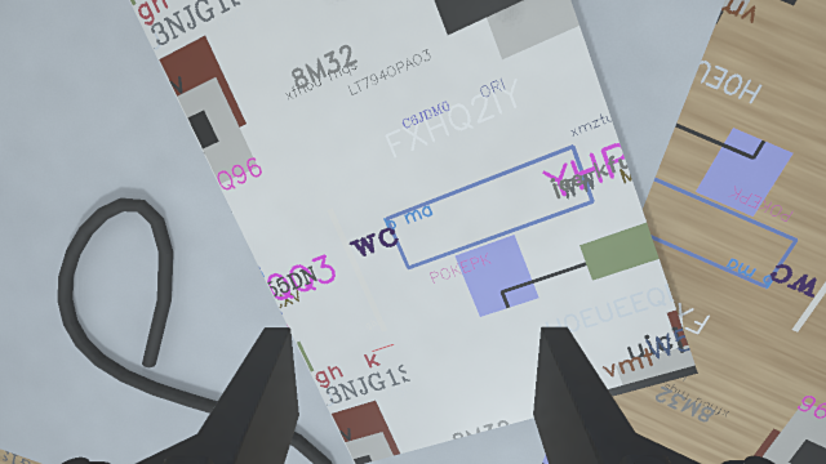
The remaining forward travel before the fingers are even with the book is 10.3 centimetres.
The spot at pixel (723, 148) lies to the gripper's right.
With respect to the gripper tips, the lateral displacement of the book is 0.4 centimetres right.
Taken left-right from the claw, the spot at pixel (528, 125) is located 4.2 centimetres right.
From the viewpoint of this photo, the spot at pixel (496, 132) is 20.0 centimetres away.
